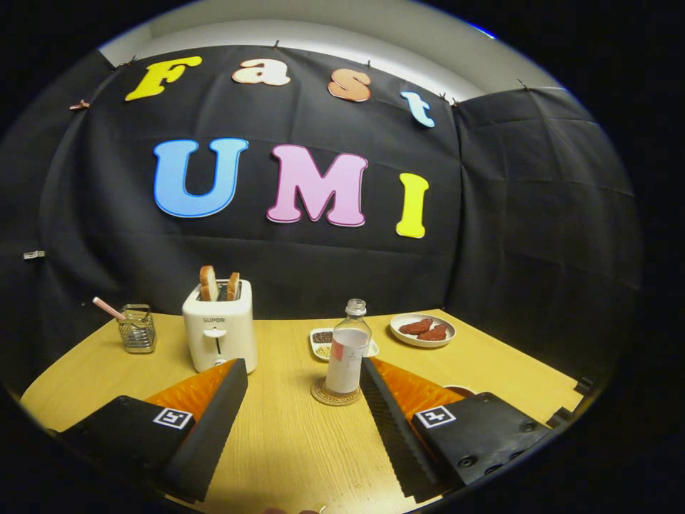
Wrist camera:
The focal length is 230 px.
Prompt: In terms of distance from the camera, does the uncapped bottle at (x=347, y=350) exceed point (x=311, y=198)? Yes or no?
Response: no

Prompt: In terms of distance from the camera, does point (x=193, y=236) exceed the coaster at (x=335, y=394)? Yes or no?
Response: yes

Prompt: In terms of distance from the camera, does point (x=240, y=167) exceed point (x=374, y=167)? Yes or no?
Response: no

Prompt: Checking: how far is point (x=307, y=107) from my camera right now? [centimetres]
Response: 72.1 cm

